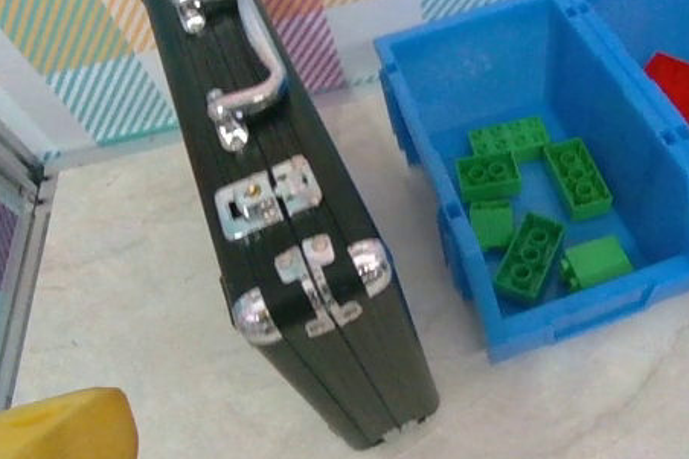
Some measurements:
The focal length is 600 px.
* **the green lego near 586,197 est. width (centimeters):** 3.4
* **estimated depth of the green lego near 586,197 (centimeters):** 45.4
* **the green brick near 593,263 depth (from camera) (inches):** 16.1
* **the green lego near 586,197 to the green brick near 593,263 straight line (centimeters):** 6.3
